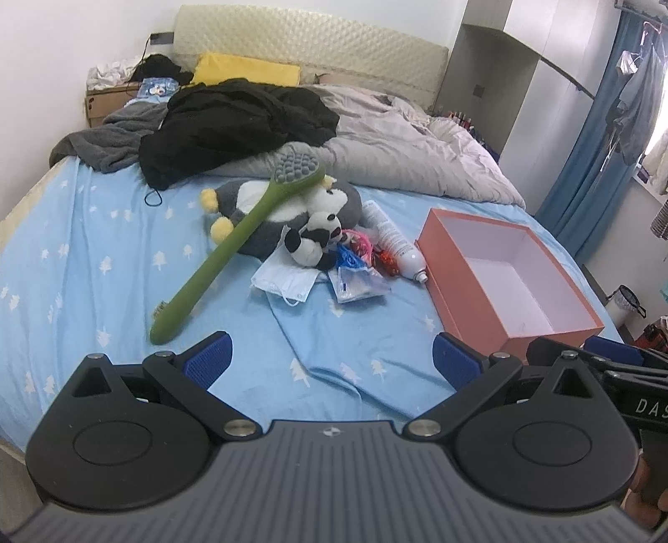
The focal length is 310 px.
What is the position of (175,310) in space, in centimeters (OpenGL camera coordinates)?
(-22.6, -6.9, -40.6)

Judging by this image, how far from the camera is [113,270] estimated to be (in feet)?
1.519

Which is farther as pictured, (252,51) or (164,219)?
(252,51)

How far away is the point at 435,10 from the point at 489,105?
82.5cm

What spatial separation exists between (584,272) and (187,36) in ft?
11.042

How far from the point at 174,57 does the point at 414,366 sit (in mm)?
2174

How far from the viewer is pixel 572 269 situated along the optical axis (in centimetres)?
83.9

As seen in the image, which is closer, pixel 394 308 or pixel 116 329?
pixel 116 329

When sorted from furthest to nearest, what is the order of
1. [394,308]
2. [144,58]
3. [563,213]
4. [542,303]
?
[563,213] > [144,58] > [542,303] > [394,308]

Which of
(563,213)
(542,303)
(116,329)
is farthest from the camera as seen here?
(563,213)

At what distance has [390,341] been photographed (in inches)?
19.39

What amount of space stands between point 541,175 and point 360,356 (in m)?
2.425

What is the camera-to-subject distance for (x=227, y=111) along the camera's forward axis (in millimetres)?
687

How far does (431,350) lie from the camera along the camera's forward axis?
49.5 centimetres

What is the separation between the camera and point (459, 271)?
510 mm

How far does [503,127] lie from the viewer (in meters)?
1.833

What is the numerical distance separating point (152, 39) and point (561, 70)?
2.796 metres

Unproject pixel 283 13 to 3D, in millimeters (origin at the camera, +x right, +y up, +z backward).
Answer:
(-312, 1553, -1481)

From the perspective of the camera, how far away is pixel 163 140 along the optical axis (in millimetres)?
660

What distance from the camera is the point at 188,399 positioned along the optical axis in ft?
0.220

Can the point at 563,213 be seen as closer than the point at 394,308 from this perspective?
No

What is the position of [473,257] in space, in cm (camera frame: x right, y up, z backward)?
(34.9, 1.1, -73.2)

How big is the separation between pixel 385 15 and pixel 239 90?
156.2cm
